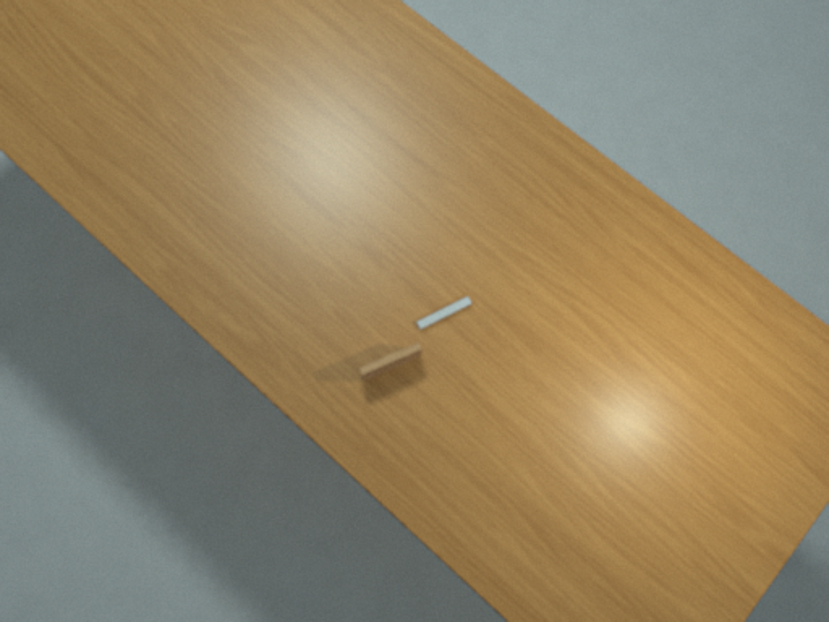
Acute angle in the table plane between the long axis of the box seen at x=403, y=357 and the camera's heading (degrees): 64
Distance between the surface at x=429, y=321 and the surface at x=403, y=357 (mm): 88
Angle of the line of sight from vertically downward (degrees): 16
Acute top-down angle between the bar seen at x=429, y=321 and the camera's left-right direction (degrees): 28
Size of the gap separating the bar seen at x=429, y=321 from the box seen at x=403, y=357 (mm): 32
